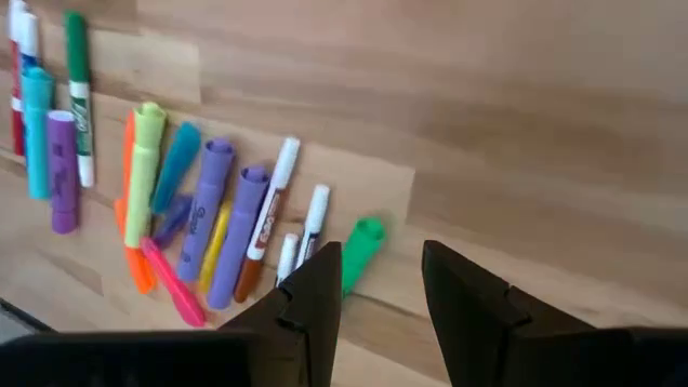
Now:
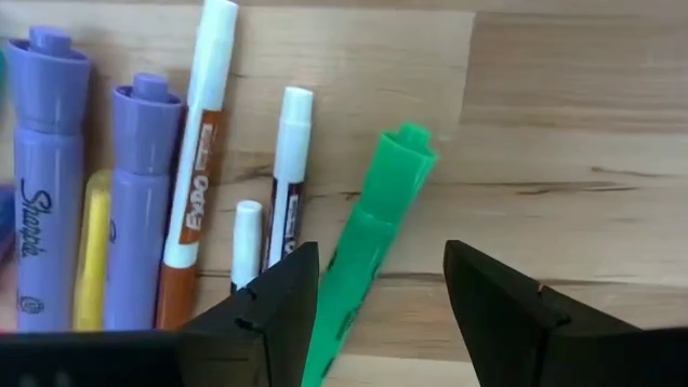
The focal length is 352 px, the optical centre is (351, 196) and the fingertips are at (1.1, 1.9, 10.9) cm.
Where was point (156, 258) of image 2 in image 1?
[242, 252]
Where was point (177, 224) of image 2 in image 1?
[255, 238]
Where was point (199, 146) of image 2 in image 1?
[272, 204]
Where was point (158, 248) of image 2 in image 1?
[244, 247]
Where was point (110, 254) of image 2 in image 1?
[223, 243]
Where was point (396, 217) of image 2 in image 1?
[357, 264]
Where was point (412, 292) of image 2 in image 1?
[370, 308]
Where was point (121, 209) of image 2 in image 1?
[231, 225]
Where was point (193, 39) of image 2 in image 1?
[278, 154]
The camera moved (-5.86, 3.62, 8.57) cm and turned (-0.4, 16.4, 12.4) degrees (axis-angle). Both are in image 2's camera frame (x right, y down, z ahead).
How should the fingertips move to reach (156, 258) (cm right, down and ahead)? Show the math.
In image 1: (242, 252)
Lens distortion: small
Corrected for the turn = (242, 252) rotated by (0.4, -16.4, -12.4) degrees = (136, 294)
Parallax in y = 294 - 258 = 36 px
Pixels from centre = 294 - 196 = 98 px
Depth = (focal length * move down - pixels from centre * move ahead) / parallax = (352 * 3.62 - 98 * 8.57) / 36 = (1274.24 - 839.86) / 36 = 434.38 / 36 = 12.1 cm
Right of the camera = (x - centre x) * depth / focal length = (156 - 351) * 12.1 / 352 = -6.7 cm
Down from the camera = (y - centre y) * depth / focal length = (258 - 196) * 12.1 / 352 = 2.1 cm
From the fingertips = (right, down, depth) - fingertips = (-6.7, 2.1, 12.1) - (1.1, 1.9, 10.9) = (-7.8, 0.2, 1.2) cm
Between the fingers? no
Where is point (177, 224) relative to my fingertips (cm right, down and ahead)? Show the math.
In image 1: (255, 238)
Lens distortion: small
Corrected for the turn = (255, 238) rotated by (0.4, -16.4, -12.4) degrees = (148, 275)
Parallax in y = 275 - 224 = 51 px
Pixels from centre = 275 - 196 = 79 px
Depth = (focal length * move down - pixels from centre * move ahead) / parallax = (352 * 3.62 - 79 * 8.57) / 51 = (1274.24 - 677.03) / 51 = 597.21 / 51 = 11.7 cm
Right of the camera = (x - centre x) * depth / focal length = (177 - 351) * 11.7 / 352 = -5.8 cm
Down from the camera = (y - centre y) * depth / focal length = (224 - 196) * 11.7 / 352 = 0.9 cm
From the fingertips = (right, down, depth) - fingertips = (-5.8, 0.9, 11.7) - (1.1, 1.9, 10.9) = (-6.9, -1.0, 0.8) cm
Between the fingers? no
